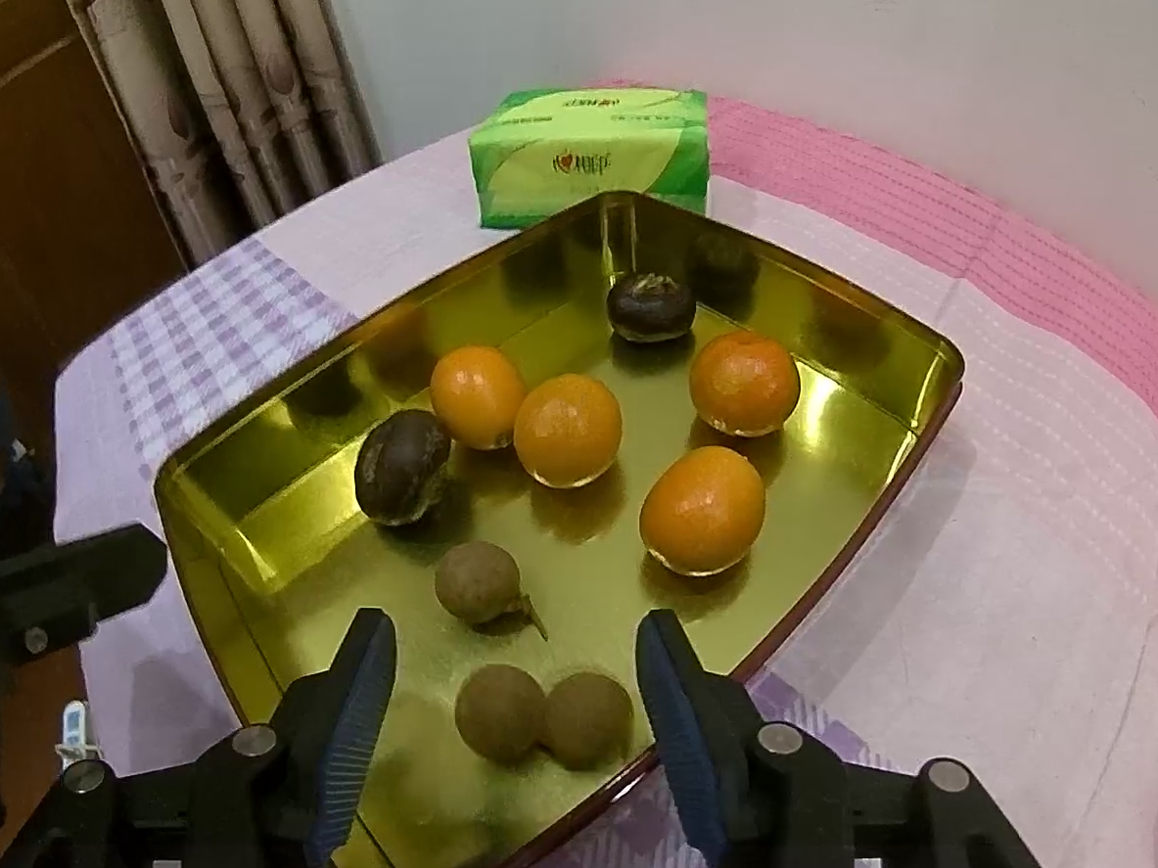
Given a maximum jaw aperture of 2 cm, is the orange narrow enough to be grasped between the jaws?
no
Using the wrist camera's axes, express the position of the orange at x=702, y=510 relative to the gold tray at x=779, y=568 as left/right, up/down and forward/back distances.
3.2 cm to the left, then 2.0 cm up, then 1.5 cm back
